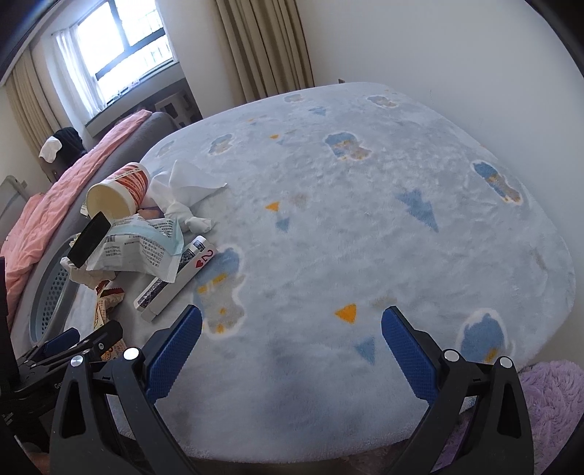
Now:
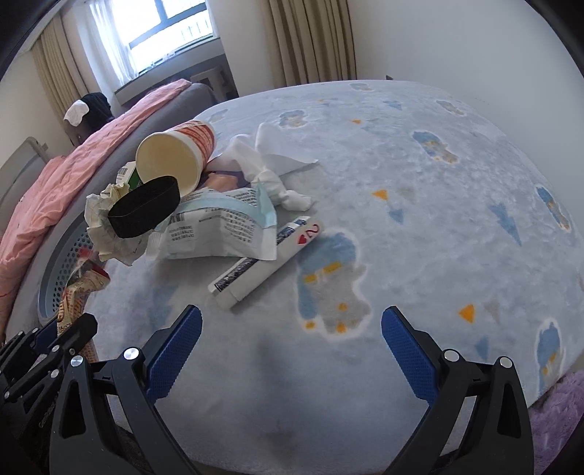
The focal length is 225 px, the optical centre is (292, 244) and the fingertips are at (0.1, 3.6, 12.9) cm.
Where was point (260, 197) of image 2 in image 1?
[176, 227]
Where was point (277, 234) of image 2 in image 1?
[180, 257]
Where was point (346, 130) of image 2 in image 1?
[262, 147]
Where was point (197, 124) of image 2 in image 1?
[133, 168]
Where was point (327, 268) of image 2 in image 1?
[215, 279]
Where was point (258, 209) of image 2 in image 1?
[173, 237]
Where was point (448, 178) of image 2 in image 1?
[351, 176]
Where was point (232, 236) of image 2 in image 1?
[147, 259]
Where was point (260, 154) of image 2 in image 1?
[172, 189]
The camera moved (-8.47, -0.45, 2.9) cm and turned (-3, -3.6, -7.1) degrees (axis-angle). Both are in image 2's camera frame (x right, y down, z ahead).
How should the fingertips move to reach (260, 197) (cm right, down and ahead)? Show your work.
Same point in image 1: (176, 227)
Lens distortion: too large to triangulate
Depth by eye ≈ 17.0 cm
Right of the camera = (x - centre x) × depth / focal length = (260 - 292) × 17.0 / 225 = -2.4 cm
Down from the camera = (y - centre y) × depth / focal length = (197 - 244) × 17.0 / 225 = -3.6 cm
From the fingertips = (right, down, depth) - fingertips = (-2.4, -3.6, 17.0) - (0.1, 3.6, 12.9) = (-2.5, -7.2, 4.1) cm
If I closed now, would that point be between the fingertips? no
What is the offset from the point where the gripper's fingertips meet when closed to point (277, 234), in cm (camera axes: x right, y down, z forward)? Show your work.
Same point in image 1: (180, 257)
Lens distortion: too large to triangulate
Depth by eye ≈ 17.5 cm
Right of the camera = (x - centre x) × depth / focal length = (277 - 292) × 17.5 / 225 = -1.2 cm
Down from the camera = (y - centre y) × depth / focal length = (234 - 244) × 17.5 / 225 = -0.8 cm
From the fingertips = (right, down, depth) - fingertips = (-1.2, -0.8, 17.5) - (0.1, 3.6, 12.9) = (-1.3, -4.4, 4.6) cm
If I closed now, would that point be between the fingertips? no
